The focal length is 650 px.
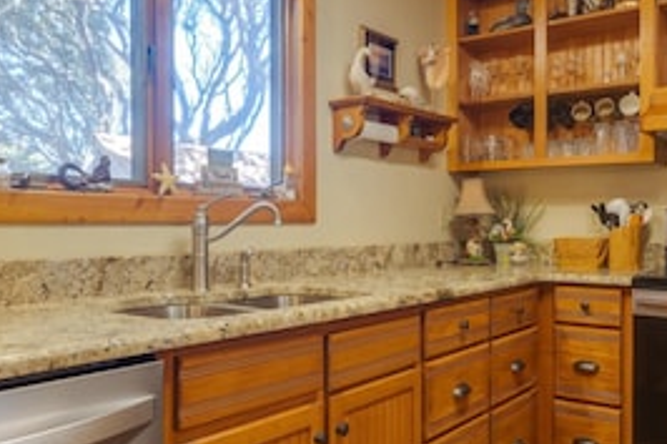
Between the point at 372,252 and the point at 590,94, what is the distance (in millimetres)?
1335

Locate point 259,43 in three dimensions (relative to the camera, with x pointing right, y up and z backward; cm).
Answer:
(-27, 66, -240)

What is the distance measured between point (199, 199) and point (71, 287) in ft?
1.62

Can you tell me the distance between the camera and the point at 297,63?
8.00ft

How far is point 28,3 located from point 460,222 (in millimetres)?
2284

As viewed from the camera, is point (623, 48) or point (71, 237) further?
point (623, 48)

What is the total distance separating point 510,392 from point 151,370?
1.61 meters

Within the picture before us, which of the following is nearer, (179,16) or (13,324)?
(13,324)

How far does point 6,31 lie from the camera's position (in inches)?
66.6

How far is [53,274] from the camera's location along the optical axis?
1.66 m

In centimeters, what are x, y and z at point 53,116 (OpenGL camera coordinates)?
(-76, 29, -179)

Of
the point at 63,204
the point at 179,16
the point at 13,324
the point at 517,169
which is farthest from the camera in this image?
the point at 517,169

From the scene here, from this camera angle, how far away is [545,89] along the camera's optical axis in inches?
119

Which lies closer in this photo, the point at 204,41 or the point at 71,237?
the point at 71,237

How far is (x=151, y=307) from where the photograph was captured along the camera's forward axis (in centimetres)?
168

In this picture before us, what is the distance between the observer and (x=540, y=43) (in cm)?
301

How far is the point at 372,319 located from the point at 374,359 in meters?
0.11

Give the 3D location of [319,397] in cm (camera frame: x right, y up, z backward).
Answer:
(-3, -42, -155)

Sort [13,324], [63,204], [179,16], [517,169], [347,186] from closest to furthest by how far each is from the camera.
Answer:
[13,324]
[63,204]
[179,16]
[347,186]
[517,169]

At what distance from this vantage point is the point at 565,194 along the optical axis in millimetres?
3200

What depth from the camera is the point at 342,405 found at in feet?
5.28

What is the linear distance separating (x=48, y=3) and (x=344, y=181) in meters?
1.25

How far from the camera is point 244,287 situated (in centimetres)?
206
